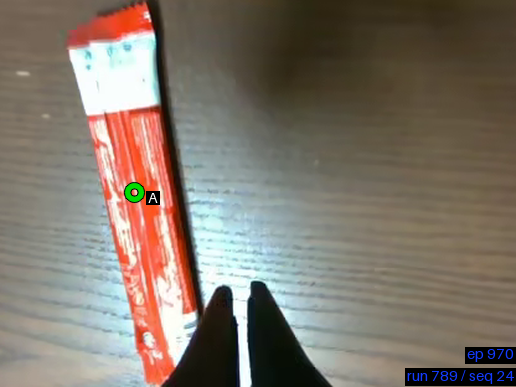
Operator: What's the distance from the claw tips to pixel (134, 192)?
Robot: About 7.9 centimeters.
